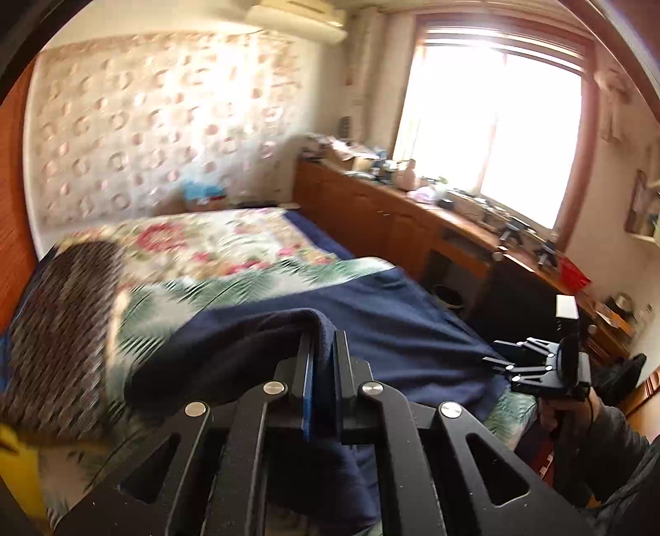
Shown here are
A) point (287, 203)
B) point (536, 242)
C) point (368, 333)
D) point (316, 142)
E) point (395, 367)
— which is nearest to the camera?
point (395, 367)

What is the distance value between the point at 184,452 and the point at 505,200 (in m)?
1.813

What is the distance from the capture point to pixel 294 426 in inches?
2.43

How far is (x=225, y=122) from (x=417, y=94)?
150.8 cm

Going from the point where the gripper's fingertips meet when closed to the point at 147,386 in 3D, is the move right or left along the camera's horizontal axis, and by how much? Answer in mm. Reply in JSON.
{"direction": "left", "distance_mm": 179}

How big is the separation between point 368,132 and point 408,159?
540 millimetres

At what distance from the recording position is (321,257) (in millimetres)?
1115

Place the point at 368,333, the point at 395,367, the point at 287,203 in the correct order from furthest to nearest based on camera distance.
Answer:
the point at 287,203, the point at 368,333, the point at 395,367

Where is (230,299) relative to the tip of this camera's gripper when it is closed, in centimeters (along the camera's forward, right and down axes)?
(23.8, -14.1, 0.0)

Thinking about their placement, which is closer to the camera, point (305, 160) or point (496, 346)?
point (496, 346)

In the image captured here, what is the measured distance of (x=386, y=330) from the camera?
0.363m

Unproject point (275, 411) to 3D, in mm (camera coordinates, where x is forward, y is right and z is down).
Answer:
(67, -14, 40)

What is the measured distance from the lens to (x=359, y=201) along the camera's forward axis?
166.0 centimetres

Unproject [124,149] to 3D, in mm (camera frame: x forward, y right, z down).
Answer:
(1219, -1413, -908)

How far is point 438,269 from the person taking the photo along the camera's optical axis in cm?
146.9

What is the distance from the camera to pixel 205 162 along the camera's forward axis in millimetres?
1672

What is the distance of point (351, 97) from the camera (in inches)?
71.98

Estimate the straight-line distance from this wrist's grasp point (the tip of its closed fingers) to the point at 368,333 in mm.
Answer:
239

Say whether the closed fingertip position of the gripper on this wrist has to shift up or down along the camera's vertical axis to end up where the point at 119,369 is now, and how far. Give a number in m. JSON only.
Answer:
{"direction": "down", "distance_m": 0.075}

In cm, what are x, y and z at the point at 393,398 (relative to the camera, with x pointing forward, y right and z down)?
(6.9, 2.1, 3.7)

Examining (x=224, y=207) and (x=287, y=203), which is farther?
(x=287, y=203)

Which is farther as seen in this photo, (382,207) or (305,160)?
(305,160)

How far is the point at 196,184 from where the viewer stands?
1700 mm

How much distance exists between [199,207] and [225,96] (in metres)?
0.887

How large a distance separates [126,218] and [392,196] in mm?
1934

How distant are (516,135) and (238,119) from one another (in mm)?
1990

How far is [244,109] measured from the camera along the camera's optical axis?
5.234ft
